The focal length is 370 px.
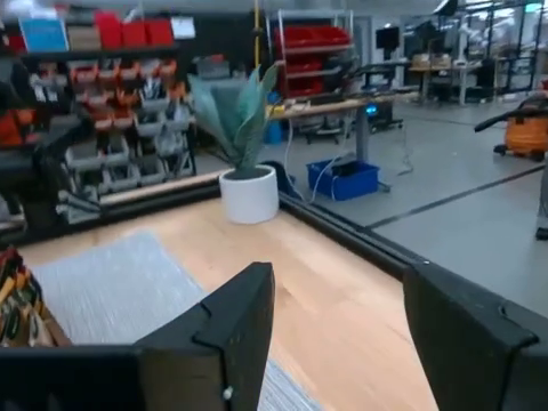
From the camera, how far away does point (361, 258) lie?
1.581 feet

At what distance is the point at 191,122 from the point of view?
2565 mm

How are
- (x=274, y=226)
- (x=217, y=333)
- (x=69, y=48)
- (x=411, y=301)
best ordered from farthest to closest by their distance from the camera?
(x=69, y=48)
(x=274, y=226)
(x=411, y=301)
(x=217, y=333)

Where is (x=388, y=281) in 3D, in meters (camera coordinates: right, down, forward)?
(0.137, 0.090, 0.429)

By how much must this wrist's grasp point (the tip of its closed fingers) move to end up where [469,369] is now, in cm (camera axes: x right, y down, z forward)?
(1.8, 1.3, -4.0)

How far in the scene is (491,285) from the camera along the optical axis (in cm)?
180.9

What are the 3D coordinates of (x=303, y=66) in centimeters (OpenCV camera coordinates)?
(39.6, -183.8, 487.6)

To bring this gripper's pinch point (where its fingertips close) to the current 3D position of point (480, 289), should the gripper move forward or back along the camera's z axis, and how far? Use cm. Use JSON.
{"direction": "back", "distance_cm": 2.8}

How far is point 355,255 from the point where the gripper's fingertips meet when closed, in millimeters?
398

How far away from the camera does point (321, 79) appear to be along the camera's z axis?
4.734 meters

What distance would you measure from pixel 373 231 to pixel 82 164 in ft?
6.270

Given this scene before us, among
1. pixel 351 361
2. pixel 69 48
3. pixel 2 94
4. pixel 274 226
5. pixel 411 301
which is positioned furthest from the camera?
pixel 69 48

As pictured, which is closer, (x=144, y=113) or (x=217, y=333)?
(x=217, y=333)

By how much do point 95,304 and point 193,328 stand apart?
17.44 inches

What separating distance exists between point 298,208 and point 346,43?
4.924 m

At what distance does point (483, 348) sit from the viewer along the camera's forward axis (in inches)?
2.51

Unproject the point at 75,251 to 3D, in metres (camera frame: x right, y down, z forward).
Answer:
(-0.304, 0.072, 0.595)

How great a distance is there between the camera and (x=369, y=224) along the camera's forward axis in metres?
2.629

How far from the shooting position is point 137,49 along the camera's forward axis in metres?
2.394

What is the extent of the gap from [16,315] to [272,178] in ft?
1.295

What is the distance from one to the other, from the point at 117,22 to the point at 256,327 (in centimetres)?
272.5

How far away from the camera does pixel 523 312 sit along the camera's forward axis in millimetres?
68

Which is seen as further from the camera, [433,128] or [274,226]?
[433,128]

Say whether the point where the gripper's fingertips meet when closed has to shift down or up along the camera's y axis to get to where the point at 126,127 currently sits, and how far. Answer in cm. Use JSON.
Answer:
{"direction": "up", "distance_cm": 51.9}

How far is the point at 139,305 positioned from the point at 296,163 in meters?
3.581

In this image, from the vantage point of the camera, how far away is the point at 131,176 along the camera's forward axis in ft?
8.295
